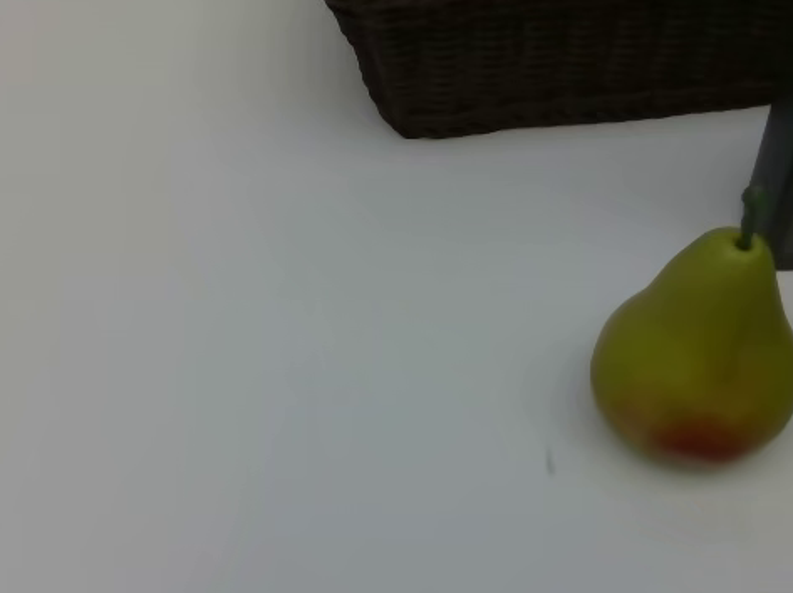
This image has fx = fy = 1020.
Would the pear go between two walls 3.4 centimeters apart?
No
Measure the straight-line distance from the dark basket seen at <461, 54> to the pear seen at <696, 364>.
~19.7 centimeters
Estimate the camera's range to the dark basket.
~45.3 centimeters
